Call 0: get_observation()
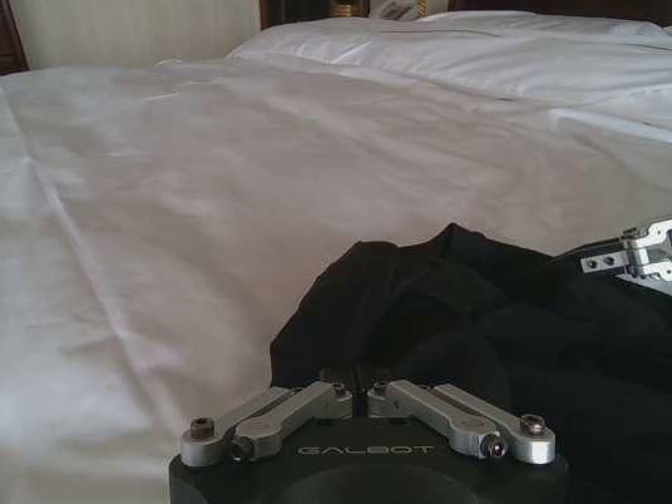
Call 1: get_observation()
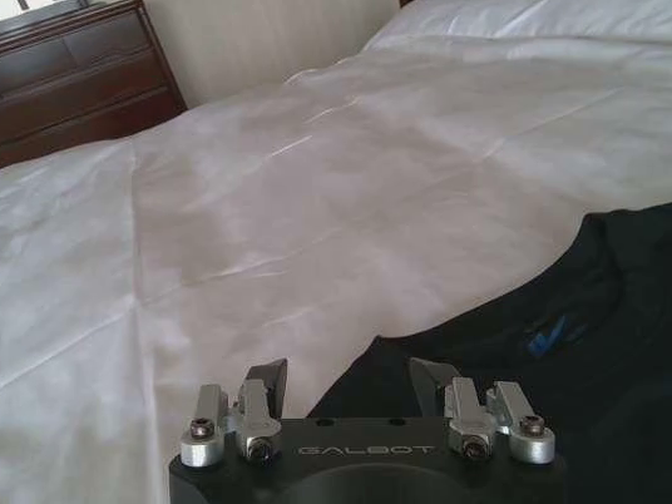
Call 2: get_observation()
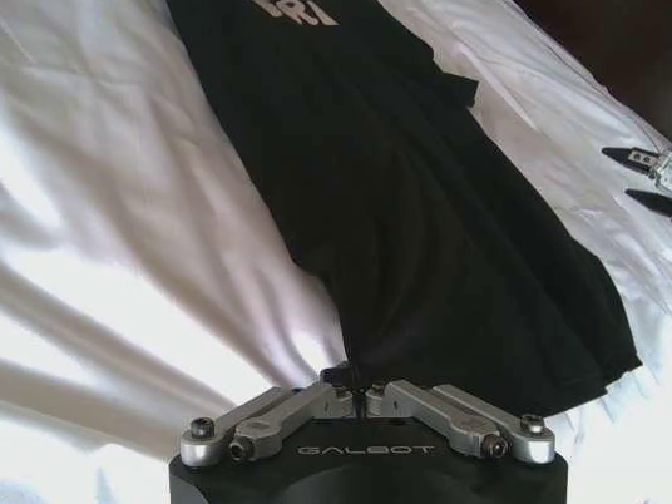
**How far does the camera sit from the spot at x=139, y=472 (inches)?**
Roughly 6.5 inches.

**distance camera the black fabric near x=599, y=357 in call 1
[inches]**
Looks like 11.1 inches.

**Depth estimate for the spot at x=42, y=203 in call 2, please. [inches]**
Estimated at 7.7 inches.

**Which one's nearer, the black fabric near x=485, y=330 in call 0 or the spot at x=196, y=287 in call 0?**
It's the black fabric near x=485, y=330 in call 0.

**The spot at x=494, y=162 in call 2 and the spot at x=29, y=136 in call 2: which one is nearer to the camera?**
The spot at x=29, y=136 in call 2, by the look of it.

